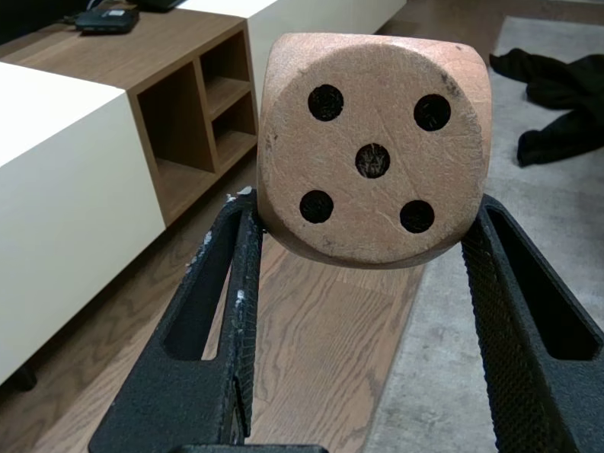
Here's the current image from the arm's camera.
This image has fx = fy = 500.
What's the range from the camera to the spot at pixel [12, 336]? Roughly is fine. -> Roughly 73 cm.
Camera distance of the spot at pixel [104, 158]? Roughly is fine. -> Around 79 cm.
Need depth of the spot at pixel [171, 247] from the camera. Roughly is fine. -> 112 cm from the camera.
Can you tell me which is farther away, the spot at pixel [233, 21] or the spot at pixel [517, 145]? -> That's the spot at pixel [517, 145].
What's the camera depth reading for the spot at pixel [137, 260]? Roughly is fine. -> Roughly 109 cm.
